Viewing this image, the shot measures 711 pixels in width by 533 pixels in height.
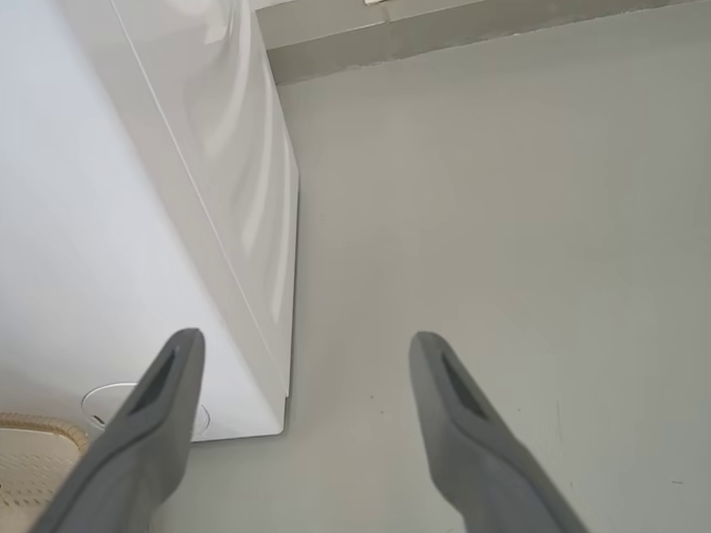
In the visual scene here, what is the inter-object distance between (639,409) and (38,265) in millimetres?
449

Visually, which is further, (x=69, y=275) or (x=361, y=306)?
(x=361, y=306)

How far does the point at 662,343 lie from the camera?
0.479 metres

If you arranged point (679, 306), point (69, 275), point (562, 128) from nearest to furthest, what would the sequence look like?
point (69, 275), point (679, 306), point (562, 128)

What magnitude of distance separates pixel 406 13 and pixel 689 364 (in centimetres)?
72.7

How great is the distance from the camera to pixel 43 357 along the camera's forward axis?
0.360m

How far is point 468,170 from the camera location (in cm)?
69.7

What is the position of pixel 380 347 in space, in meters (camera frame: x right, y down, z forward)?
(0.023, 0.079, 0.522)

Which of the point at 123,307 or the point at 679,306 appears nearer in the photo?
the point at 123,307

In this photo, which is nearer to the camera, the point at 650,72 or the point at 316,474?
the point at 316,474

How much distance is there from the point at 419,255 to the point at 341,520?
0.967ft

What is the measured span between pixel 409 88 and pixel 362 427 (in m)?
0.607

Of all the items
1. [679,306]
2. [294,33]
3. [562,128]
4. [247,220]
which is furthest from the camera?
[294,33]

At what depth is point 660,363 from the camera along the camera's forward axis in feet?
1.530

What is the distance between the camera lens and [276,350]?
18.22 inches

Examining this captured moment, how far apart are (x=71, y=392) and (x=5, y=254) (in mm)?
151

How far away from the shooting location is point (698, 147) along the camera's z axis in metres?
0.648

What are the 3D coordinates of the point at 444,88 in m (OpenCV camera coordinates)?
(0.141, -0.285, 0.862)

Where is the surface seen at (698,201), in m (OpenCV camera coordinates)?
(0.356, -0.068, 0.589)

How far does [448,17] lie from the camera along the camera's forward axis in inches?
36.15

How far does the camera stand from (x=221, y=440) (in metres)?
0.476

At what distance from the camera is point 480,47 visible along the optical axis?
939 millimetres

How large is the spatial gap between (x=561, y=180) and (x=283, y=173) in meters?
0.327
